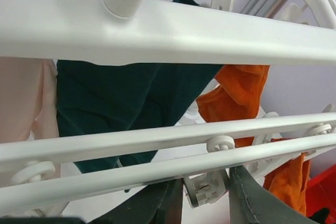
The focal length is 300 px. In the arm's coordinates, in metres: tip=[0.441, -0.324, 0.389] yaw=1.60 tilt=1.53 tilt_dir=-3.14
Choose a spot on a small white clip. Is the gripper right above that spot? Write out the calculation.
Small white clip: pixel (206, 189)
Going straight down, the gripper lands at: (205, 167)
Error right in the picture ≈ 0.000 m
Error up in the picture ≈ -0.014 m
Picture right, in the arm's axes = (cos(yaw), sin(yaw)) = (cos(1.60), sin(1.60)) = (-0.029, 1.000)
Picture up, in the arm's axes = (-sin(yaw), cos(yaw)) = (-1.000, -0.029)
Move = error right × picture right + error up × picture up = 0.000 × (-0.029, 1.000) + (-0.014) × (-1.000, -0.029) = (0.014, 0.000) m
Goal = tip + move = (0.441, -0.324) + (0.014, 0.000) = (0.455, -0.324) m
Length of the move = √(0.014² + 0.000²) = 0.014 m
Lined up (within 0.02 m)? 0.014 < 0.02, so yes
